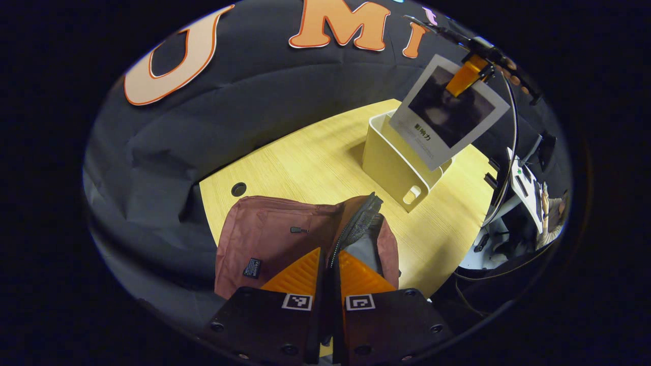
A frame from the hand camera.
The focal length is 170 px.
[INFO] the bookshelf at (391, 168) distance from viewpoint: 13.3 in
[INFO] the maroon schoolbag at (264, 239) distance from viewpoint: 11.7 in
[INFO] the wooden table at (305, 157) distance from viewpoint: 19.3 in
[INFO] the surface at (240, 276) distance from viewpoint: 9.4 in
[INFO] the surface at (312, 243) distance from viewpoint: 11.9 in
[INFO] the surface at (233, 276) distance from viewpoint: 9.3 in
